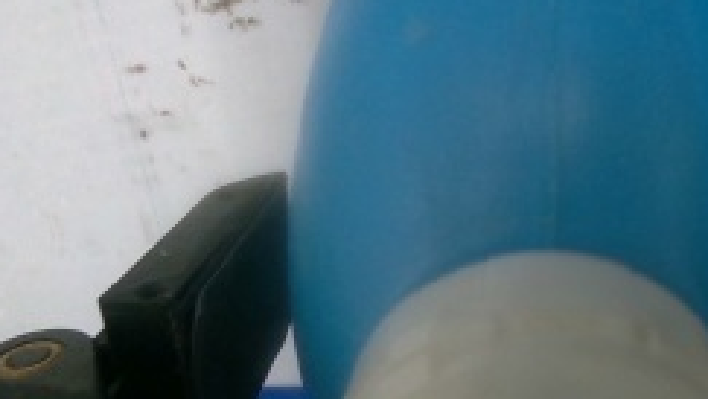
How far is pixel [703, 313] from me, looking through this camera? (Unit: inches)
Approximately 2.5 in.
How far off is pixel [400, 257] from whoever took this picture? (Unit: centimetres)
Estimated at 7.0 cm.
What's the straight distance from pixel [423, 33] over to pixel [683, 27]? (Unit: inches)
The distance is about 1.1 in.
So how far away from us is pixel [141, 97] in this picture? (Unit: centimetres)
I'd estimate 32.1 cm.
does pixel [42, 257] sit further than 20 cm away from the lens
Yep.
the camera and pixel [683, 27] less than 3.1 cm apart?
Nope.
